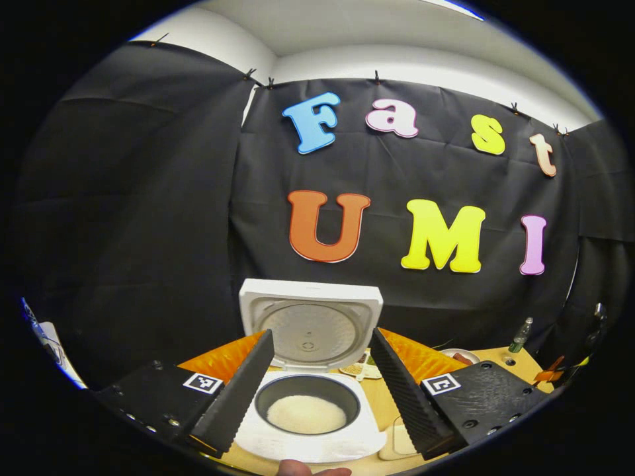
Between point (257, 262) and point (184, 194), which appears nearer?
point (184, 194)

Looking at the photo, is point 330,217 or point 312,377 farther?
point 330,217

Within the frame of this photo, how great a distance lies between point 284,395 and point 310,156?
87.4 centimetres

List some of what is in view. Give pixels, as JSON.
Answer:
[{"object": "rice cooker", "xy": [311, 412]}]

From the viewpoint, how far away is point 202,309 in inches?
27.06

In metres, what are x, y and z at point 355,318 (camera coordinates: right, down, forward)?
(0.062, 0.153, 0.322)

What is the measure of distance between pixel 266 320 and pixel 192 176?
0.623 meters

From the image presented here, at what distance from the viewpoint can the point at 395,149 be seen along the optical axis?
70.3 centimetres

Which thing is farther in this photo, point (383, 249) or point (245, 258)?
point (245, 258)

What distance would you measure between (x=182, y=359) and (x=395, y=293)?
0.903 m

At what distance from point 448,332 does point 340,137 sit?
99.8 cm

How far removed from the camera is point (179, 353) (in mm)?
568

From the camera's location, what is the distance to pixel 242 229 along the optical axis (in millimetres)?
812

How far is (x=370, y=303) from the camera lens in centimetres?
30.5

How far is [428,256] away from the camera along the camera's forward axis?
691mm

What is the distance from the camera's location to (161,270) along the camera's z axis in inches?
21.74

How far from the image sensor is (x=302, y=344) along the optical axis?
0.350 m

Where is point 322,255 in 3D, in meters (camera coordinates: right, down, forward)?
(0.018, 0.075, 0.787)
